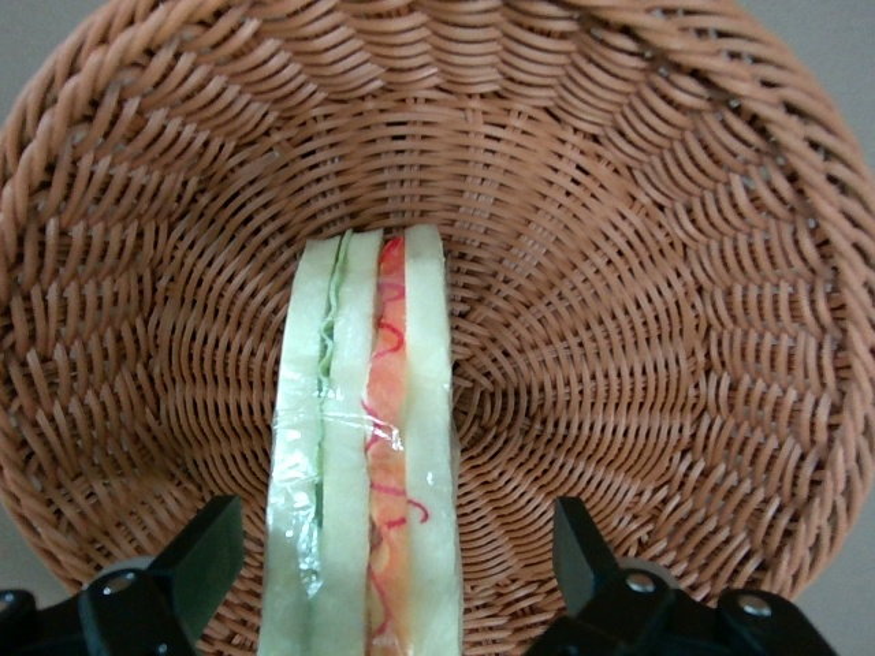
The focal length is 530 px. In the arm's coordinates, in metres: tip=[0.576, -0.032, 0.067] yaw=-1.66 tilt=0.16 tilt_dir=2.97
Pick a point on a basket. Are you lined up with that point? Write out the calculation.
Basket: at (644, 316)
Spot straight below the gripper: (401, 504)
Offset right in the image ~ 0.087 m
Offset up in the image ~ 0.045 m
Image right, in the arm's axes = (cos(yaw), sin(yaw)) = (cos(-1.66), sin(-1.66)) = (-0.089, -0.996)
Image up, in the arm's axes = (-sin(yaw), cos(yaw)) = (0.996, -0.089)
Move = offset right * image right + offset up * image up = 0.087 * (-0.089, -0.996) + 0.045 * (0.996, -0.089) = (0.037, -0.091) m
Goal = tip + move = (0.576, -0.032) + (0.037, -0.091) = (0.613, -0.123) m
Length of the move = sqrt(0.037**2 + (-0.091)**2) = 0.098 m
Lined up (within 0.02 m)? 0.098 >= 0.02, so no
